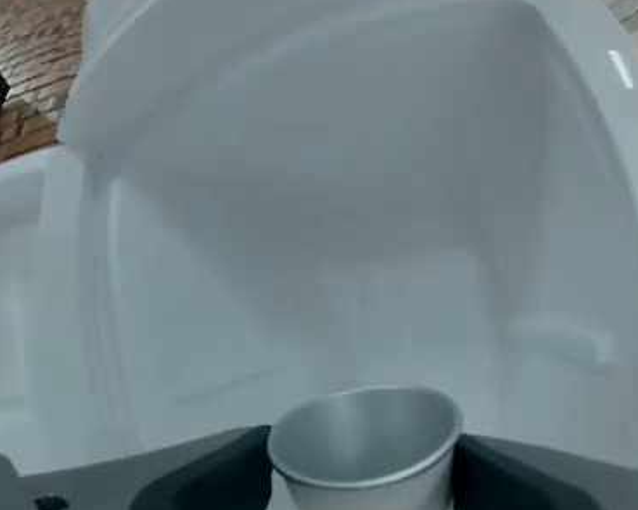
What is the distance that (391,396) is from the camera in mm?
87

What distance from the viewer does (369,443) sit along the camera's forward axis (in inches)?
3.44

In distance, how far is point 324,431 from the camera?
88 mm

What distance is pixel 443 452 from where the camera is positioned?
0.168 ft

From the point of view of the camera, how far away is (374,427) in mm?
88

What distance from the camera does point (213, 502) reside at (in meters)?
0.04

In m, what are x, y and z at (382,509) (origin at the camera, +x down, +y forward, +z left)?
(0.063, 0.045, -0.014)

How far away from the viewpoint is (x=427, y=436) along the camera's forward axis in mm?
74

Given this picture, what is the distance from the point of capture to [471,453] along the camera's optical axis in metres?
0.05

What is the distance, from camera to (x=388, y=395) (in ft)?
0.29
